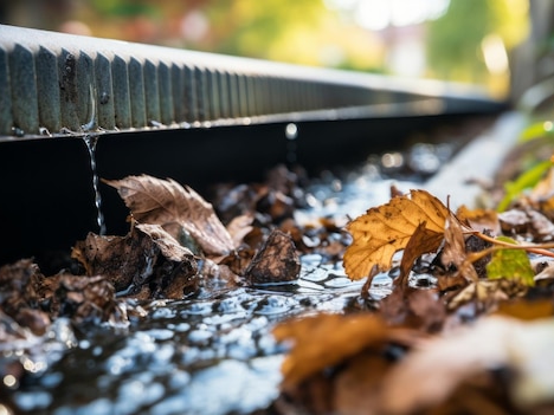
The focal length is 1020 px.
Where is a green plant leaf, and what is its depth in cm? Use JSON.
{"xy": [510, 264], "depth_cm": 42.1}
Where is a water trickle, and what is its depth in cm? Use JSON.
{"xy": [95, 181], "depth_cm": 53.3}
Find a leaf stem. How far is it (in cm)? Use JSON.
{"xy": [532, 246], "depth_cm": 40.9}
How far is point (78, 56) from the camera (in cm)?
50.3
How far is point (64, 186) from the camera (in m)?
0.53
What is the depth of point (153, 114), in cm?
58.3
